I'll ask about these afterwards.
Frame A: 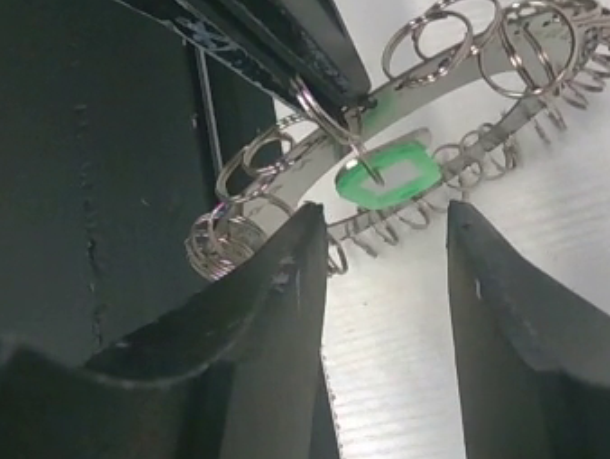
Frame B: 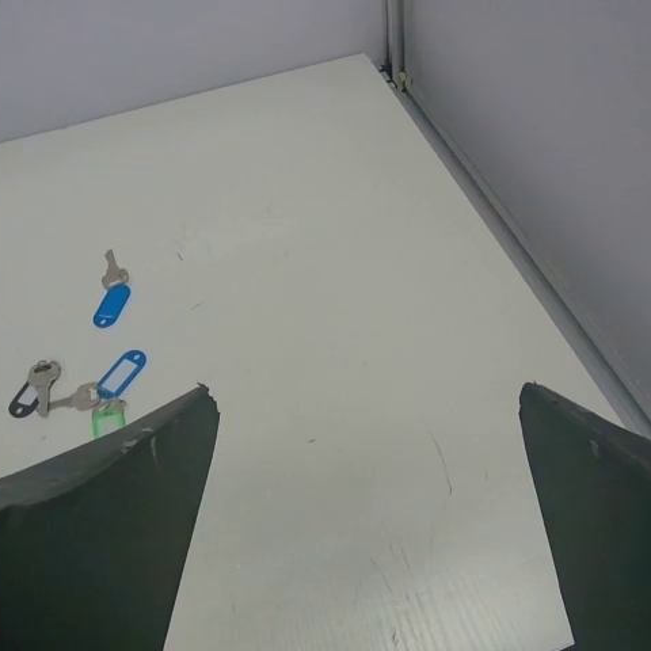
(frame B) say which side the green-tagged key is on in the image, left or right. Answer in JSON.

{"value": "left"}

